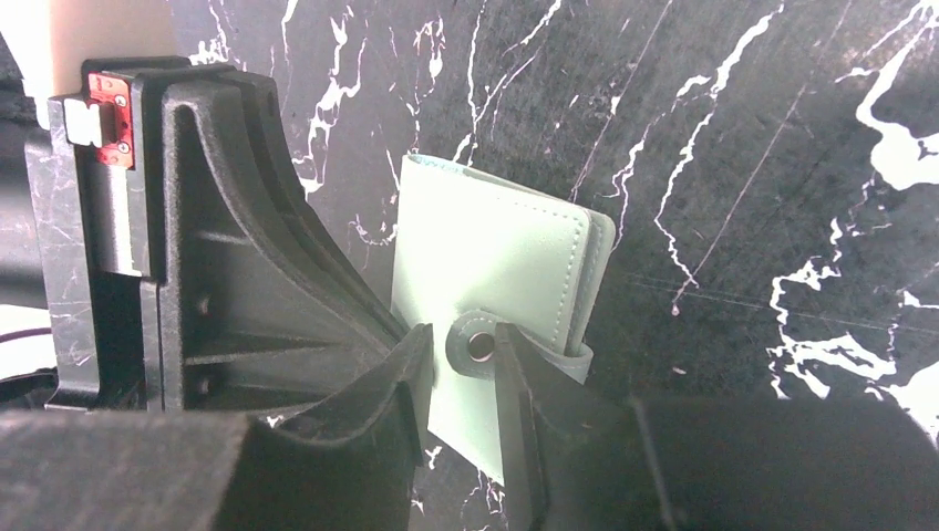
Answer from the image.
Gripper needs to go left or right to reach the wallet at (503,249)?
right
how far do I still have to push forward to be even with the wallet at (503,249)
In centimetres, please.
approx. 1.7 centimetres
